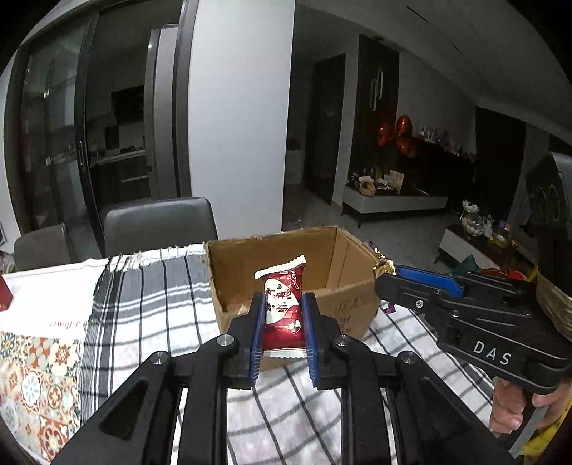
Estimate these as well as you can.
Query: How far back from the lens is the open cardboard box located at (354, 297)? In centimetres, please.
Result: 26.1 centimetres
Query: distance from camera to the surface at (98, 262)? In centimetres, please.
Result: 47.3 centimetres
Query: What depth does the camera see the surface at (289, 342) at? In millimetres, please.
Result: 104 millimetres
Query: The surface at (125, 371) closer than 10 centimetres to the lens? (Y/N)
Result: N
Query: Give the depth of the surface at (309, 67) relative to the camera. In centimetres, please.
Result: 263.2 centimetres
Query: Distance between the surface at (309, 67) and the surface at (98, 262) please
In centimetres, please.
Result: 368.1 centimetres
